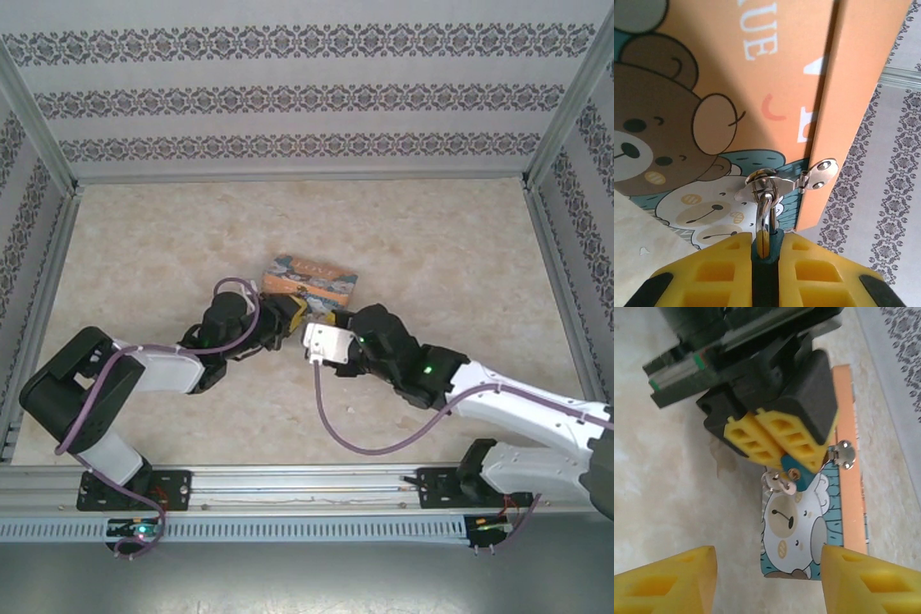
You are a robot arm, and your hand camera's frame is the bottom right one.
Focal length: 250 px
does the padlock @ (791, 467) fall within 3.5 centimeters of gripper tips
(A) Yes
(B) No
(B) No
